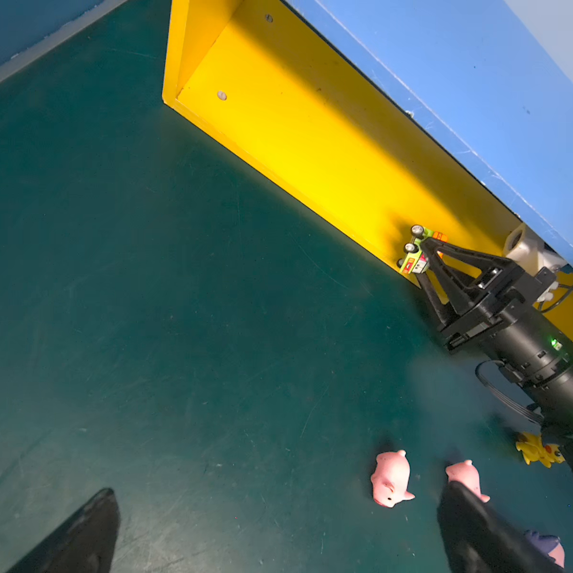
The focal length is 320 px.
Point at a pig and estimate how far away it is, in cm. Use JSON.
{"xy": [389, 478], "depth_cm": 29.1}
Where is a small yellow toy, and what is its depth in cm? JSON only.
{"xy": [526, 440], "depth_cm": 38.8}
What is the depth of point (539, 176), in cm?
26.7
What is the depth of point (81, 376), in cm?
22.8
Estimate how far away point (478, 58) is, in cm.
26.3
